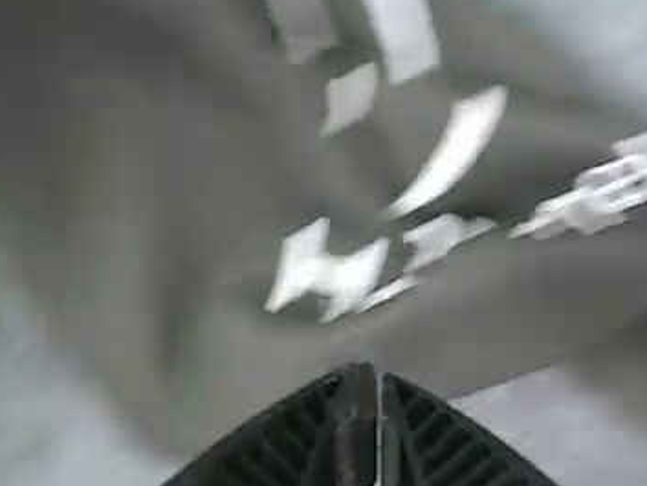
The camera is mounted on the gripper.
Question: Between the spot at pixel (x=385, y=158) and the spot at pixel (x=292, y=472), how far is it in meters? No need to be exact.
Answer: 0.11 metres

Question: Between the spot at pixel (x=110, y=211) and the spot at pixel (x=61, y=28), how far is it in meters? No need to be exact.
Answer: 0.04 metres

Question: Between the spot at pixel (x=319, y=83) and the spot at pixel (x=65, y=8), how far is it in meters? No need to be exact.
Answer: 0.06 metres

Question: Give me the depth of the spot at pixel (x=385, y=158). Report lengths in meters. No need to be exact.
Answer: 0.20 metres

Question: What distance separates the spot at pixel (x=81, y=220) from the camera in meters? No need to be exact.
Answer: 0.21 metres

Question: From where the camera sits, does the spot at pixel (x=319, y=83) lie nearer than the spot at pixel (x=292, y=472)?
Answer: No

